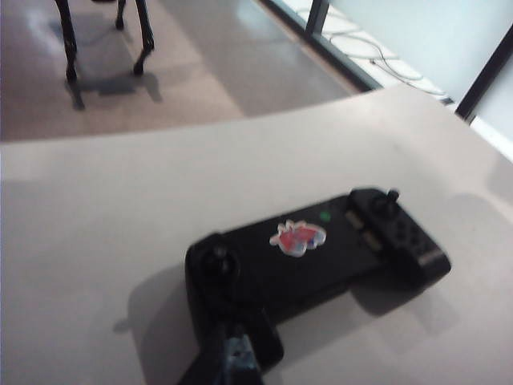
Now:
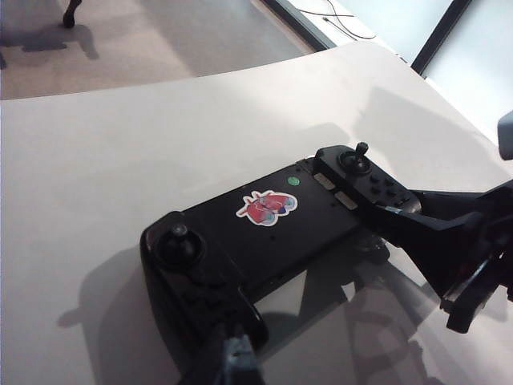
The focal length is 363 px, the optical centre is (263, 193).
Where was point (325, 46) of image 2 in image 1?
[370, 87]
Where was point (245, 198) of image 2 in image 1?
[279, 228]
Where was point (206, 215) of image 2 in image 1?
[246, 240]
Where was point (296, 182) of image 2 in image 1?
[328, 218]
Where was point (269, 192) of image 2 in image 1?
[301, 225]
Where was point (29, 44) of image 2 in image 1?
[104, 89]
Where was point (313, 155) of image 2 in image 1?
[348, 194]
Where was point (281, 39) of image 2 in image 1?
[329, 82]
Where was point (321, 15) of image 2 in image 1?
[368, 59]
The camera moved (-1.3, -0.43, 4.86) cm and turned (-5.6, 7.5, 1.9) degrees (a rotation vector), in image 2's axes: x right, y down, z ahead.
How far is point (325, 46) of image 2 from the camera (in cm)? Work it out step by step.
Match in image 1: (370, 87)
Lens distortion: small
With the camera's turn undone = (370, 87) rotated by (5.6, -7.5, -1.9) degrees = (319, 48)
Shift in x = 319 - 325 = -6 px, too small to triangulate
Depth: about 188.8 cm
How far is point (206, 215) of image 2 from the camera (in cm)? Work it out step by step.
Match in image 1: (246, 240)
Lens distortion: small
With the camera's turn undone = (246, 240) rotated by (5.6, -7.5, -1.9) degrees = (199, 206)
Shift in y = 206 - 215 = -9 px, too small to triangulate
Depth: about 25.8 cm
